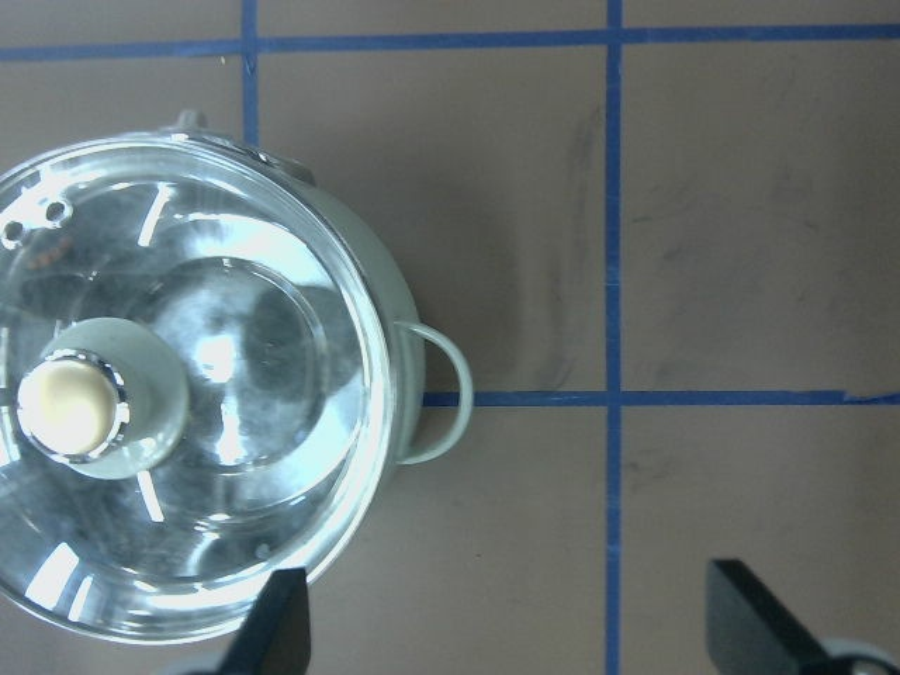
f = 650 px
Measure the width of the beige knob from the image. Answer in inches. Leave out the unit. 1.6
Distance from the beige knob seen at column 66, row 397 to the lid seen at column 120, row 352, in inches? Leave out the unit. 1.2
